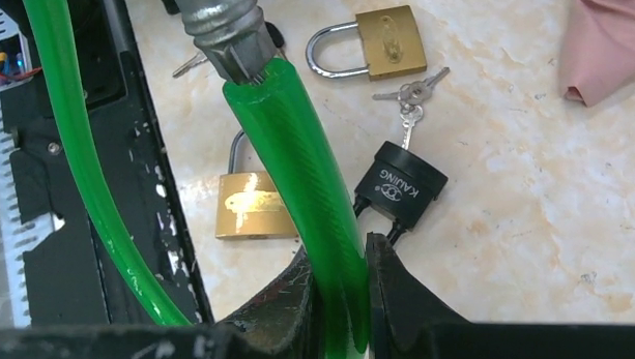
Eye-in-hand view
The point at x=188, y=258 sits 354 mm from the camera.
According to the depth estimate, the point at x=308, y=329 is 72 mm from the camera.
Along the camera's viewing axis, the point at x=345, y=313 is 105 mm out.
